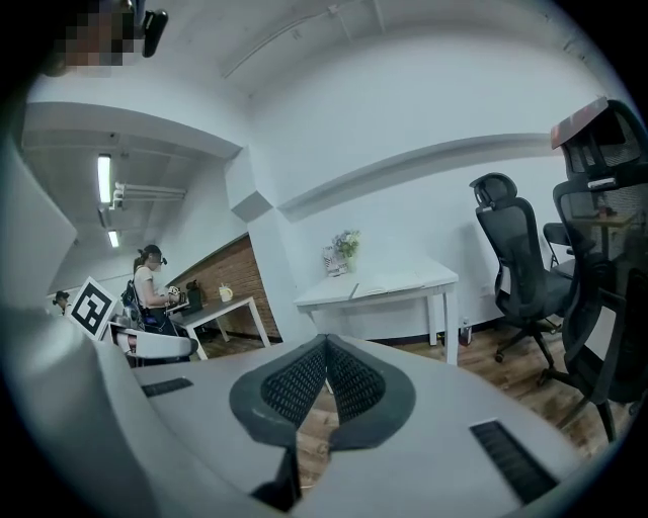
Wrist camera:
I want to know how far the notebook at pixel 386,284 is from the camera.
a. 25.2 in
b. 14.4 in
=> a
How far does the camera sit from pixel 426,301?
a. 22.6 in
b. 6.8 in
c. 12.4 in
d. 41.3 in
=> d
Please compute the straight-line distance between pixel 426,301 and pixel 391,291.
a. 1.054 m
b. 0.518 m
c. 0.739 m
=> c
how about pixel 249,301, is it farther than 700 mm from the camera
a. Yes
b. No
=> a
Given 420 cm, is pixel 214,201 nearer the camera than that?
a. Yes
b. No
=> a
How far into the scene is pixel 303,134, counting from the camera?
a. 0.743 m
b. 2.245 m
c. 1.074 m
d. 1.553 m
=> c
